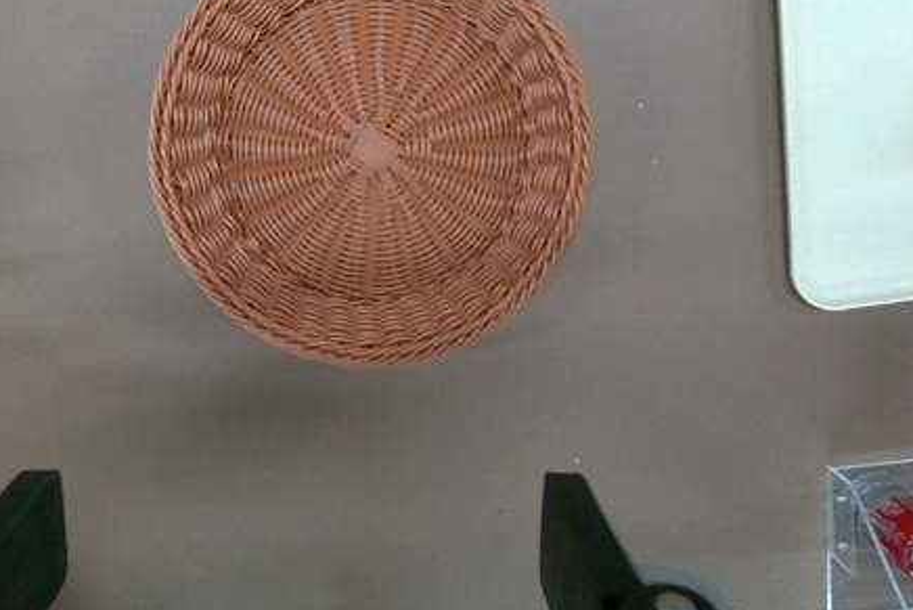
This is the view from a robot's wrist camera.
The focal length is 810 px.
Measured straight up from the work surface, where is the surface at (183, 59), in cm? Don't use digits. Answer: five centimetres
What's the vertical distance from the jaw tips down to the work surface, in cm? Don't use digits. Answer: forty-four centimetres
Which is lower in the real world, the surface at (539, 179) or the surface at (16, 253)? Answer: the surface at (16, 253)
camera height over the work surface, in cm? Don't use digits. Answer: fifty-nine centimetres
